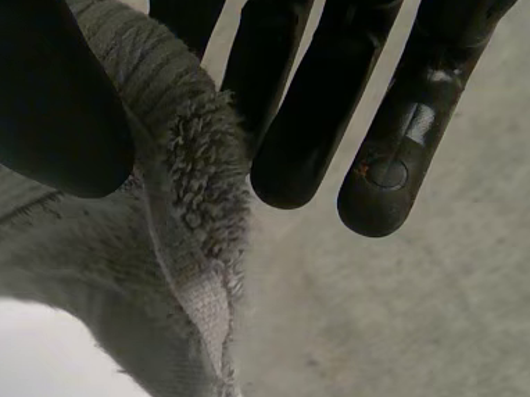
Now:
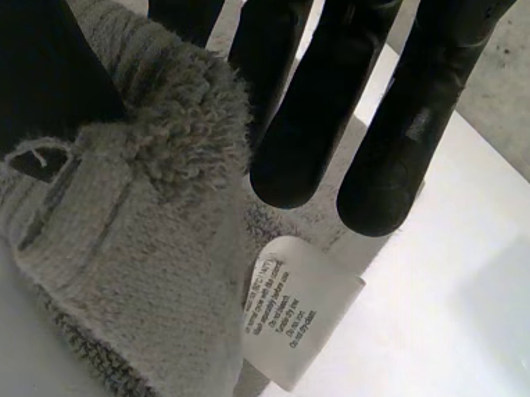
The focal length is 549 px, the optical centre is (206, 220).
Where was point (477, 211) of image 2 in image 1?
[113, 385]
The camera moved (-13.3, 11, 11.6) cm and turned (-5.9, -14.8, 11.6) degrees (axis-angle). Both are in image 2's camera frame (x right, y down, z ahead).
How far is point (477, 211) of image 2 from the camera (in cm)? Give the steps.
Match in image 1: (113, 385)
Lens distortion: small
Corrected for the turn = (113, 385) rotated by (5.9, 14.8, -11.6) degrees = (284, 325)
Parallax in x = 284 - 477 = -193 px
Pixels from centre = 284 - 206 = 78 px
Depth = (focal length * move right - pixels from centre * move ahead) / parallax = (549 * (-13.3) - 78 * 11.6) / (-193) = (-7301.7 - 904.8) / (-193) = -8206.5 / (-193) = 42.5 cm
